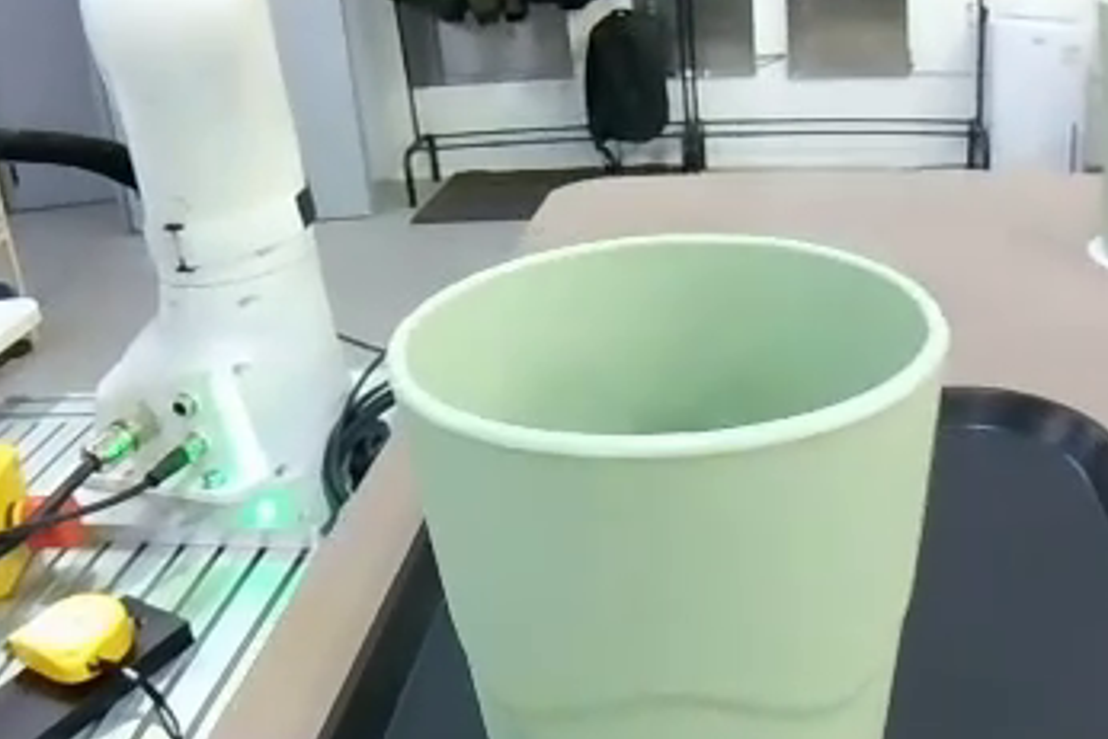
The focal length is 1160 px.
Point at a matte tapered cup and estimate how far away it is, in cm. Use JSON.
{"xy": [744, 446], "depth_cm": 14.3}
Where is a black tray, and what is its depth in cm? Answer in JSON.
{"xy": [1064, 679], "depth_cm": 33.2}
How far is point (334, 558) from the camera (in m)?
0.432
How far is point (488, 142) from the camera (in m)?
4.140
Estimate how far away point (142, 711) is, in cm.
58.0
